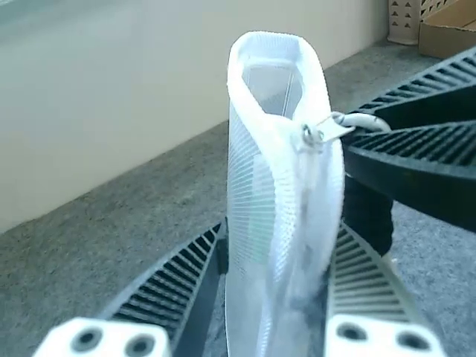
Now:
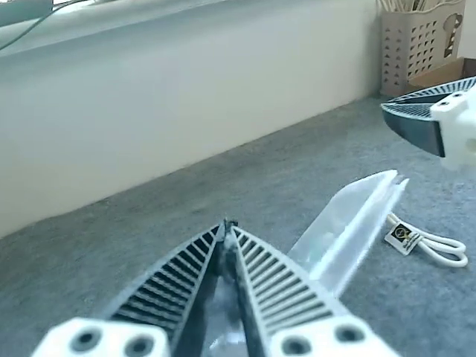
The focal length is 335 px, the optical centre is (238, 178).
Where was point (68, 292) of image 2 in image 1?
[41, 315]
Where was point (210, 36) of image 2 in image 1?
out of view
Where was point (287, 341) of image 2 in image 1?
on the gripper
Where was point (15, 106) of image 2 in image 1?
out of view
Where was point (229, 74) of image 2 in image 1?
[208, 35]
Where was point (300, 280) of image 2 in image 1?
on the gripper
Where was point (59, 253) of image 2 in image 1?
[33, 266]
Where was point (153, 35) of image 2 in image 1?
out of view
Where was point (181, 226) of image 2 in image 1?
[168, 222]
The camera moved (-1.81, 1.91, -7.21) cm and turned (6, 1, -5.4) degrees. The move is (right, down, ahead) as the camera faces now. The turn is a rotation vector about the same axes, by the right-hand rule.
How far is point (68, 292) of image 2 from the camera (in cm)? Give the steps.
Match in image 1: (41, 315)
Lens distortion: small
With the camera's turn undone = (41, 315) rotated by (-6, -1, 5.4) degrees = (9, 339)
Parallax in x = 9 - 68 = -59 px
Pixels from centre = 9 - 238 = -229 px
Depth = (focal length * move right - pixels from centre * move ahead) / parallax = (335 * (-1.81) - (-229) * (-7.21)) / (-59) = (-606.35 - 1651.09) / (-59) = -2257.44 / (-59) = 38.3 cm
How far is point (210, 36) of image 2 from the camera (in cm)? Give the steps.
Match in image 1: out of view, so can't triangulate
Depth by eye ≈ 52.4 cm
